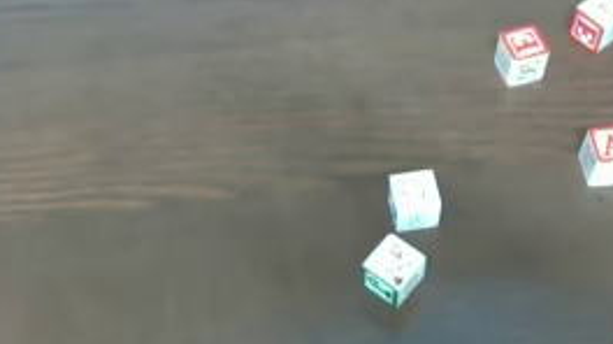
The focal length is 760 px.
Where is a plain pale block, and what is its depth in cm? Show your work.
Position in the image: (416, 203)
Endpoints: (410, 172), (419, 229)
Size in pixels = √((419 − 410)² + (229 − 172)²) = 58 px
Actual size ≈ 3.9 cm
Depth = focal length × actual size ÷ size in pixels = 760 × 3.9 ÷ 58 = 51.1 cm
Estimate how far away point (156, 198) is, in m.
0.543
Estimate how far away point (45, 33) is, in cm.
62.1
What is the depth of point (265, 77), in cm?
59.4
